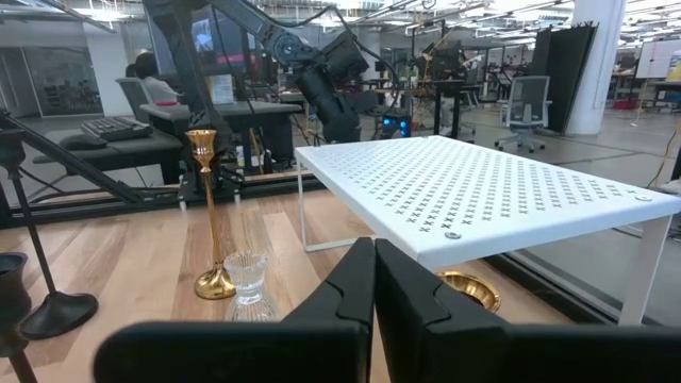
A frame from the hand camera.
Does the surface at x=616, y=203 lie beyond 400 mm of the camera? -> no
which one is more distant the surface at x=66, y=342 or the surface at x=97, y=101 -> surface at x=97, y=101
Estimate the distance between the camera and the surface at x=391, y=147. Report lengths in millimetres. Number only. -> 456
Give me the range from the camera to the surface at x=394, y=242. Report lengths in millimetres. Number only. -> 213
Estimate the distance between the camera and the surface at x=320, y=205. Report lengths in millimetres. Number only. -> 684
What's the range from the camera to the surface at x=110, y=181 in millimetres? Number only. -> 653
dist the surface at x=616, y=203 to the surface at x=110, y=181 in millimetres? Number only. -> 757
